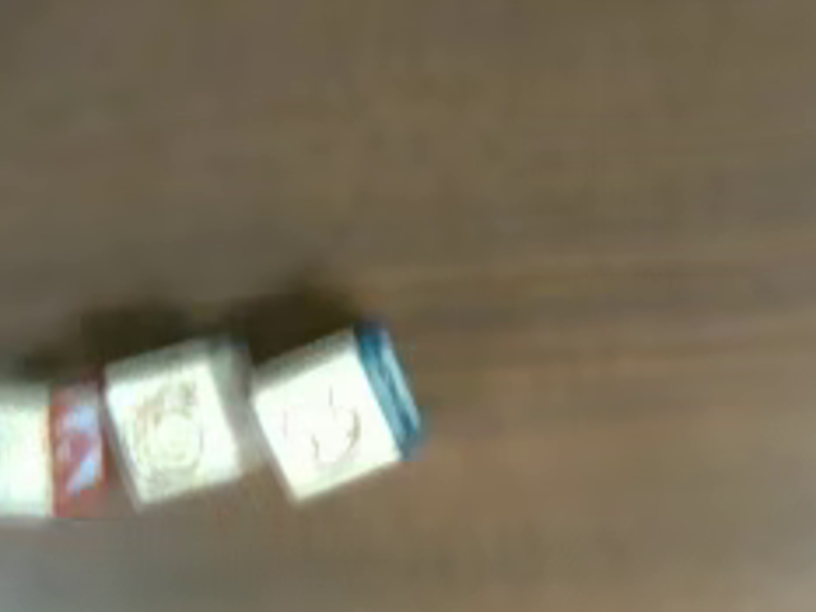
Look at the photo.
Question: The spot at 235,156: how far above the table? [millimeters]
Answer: 0

